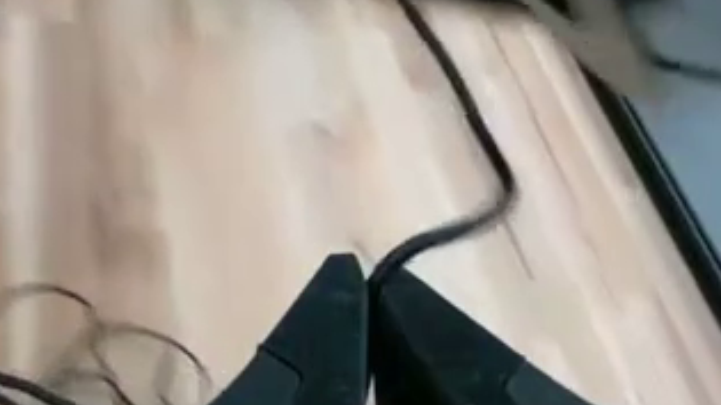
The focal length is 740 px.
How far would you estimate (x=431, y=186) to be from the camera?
1.818ft

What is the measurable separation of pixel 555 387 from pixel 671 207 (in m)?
0.65

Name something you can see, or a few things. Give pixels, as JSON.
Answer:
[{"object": "wire", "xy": [392, 257]}, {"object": "strand", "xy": [481, 138]}]

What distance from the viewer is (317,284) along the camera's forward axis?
9.6cm

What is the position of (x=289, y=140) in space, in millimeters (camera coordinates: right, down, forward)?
(-50, -43, 511)

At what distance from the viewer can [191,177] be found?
45.5 centimetres

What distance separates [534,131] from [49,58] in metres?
0.40

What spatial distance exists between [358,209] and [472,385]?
43.7 centimetres

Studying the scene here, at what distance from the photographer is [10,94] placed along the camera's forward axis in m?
0.42

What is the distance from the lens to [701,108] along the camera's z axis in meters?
2.50

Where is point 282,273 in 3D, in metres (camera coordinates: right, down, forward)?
(-0.048, 0.043, 0.450)

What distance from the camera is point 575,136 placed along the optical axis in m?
0.68

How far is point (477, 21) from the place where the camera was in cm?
70.5

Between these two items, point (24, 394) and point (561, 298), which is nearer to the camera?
point (24, 394)

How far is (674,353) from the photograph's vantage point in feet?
1.91

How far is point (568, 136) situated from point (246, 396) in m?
0.64

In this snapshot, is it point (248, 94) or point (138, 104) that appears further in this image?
point (248, 94)

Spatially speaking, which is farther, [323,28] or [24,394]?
[323,28]
